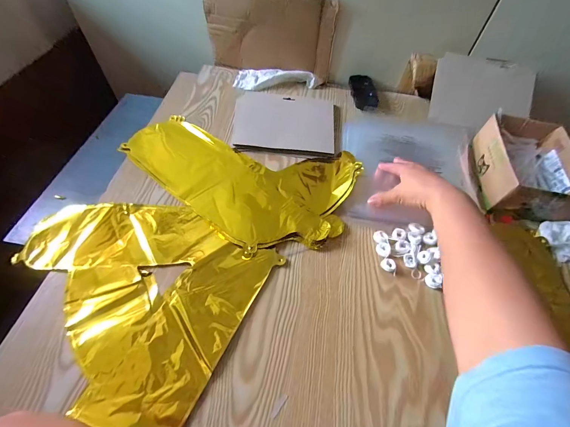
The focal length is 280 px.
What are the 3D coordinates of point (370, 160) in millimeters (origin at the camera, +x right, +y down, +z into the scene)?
(163, -100, 537)

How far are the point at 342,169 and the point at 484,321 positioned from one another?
12.63 inches

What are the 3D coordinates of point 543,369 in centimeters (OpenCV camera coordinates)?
(17.9, 10.8, 19.5)

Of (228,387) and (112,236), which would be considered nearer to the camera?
(228,387)

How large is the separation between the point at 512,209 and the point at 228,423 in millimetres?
514

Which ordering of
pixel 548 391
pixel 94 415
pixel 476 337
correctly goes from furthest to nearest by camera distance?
pixel 94 415, pixel 476 337, pixel 548 391

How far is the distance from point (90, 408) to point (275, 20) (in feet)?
2.39

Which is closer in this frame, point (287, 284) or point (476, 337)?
point (476, 337)

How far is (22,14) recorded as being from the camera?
2.564 ft

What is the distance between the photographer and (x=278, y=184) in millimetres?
497

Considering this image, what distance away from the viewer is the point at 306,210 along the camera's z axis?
46.2cm

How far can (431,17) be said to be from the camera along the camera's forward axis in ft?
2.03

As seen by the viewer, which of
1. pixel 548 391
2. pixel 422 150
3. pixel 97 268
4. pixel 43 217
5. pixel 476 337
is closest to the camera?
pixel 548 391

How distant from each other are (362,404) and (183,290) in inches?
10.22

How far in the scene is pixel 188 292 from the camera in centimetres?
38.0

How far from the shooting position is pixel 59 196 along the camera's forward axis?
1.608 feet

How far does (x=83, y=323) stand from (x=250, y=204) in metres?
0.27

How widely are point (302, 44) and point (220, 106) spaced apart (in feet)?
0.77

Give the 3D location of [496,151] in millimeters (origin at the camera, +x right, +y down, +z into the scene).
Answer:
(365, -106, 486)

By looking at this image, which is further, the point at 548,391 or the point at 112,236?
the point at 112,236

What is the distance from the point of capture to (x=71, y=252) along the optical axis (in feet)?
1.33

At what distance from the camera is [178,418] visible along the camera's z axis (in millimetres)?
304

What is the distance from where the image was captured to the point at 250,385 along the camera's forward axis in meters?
0.33
